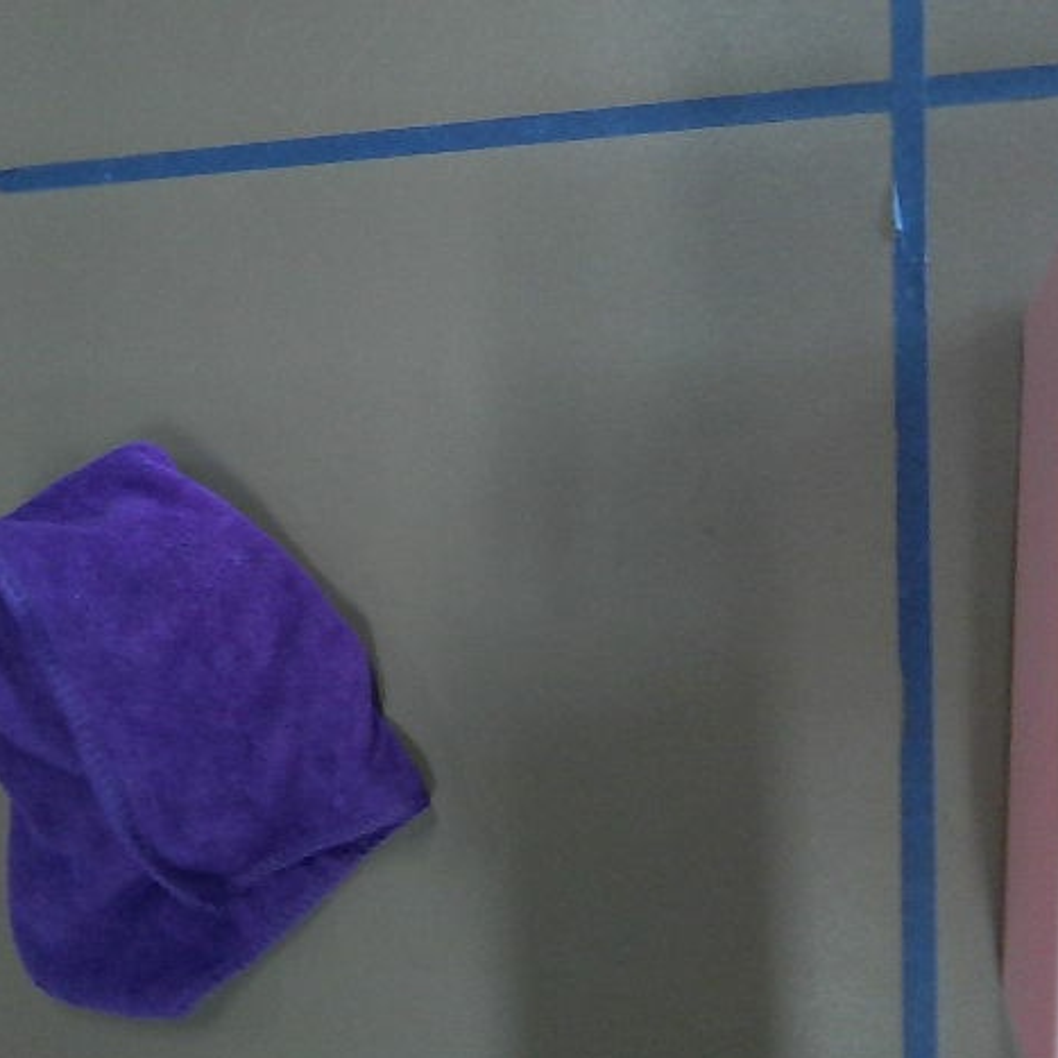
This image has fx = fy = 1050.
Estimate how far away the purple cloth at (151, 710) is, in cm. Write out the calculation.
Physical size ≈ 17.8 cm
Edge pixels: (51, 486), (259, 952)
Size in pixels = sqrt((259 - 51)^2 + (952 - 486)^2) = 510 px
Depth = focal length * physical size / size in pixels = 1050 * 17.8 / 510 = 36.6 cm
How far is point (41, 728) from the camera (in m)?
0.353
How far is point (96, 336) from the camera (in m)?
0.399
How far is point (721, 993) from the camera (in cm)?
33.5
